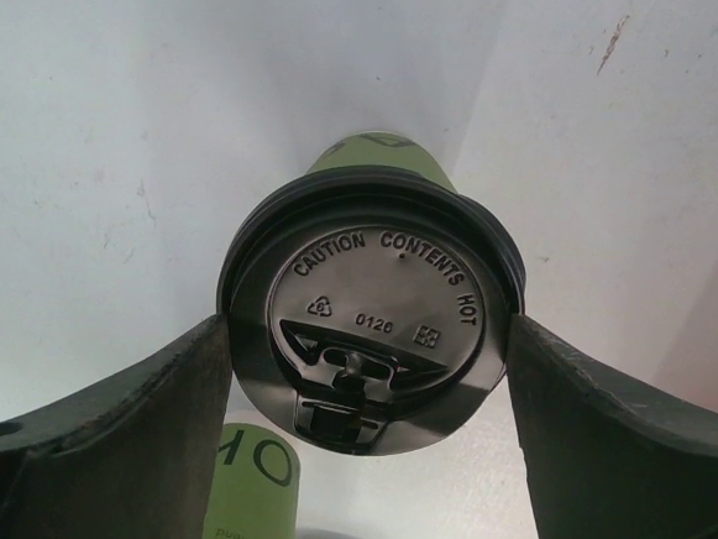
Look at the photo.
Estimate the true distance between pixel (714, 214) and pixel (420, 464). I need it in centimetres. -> About 21.8 centimetres.
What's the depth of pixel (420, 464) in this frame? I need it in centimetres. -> About 33.6 centimetres.
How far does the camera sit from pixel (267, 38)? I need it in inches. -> Looks like 8.7 inches.
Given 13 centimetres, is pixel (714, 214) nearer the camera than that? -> no
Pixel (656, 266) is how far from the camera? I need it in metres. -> It's about 0.257 metres away.
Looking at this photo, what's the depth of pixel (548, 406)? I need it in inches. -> I'd say 3.9 inches.
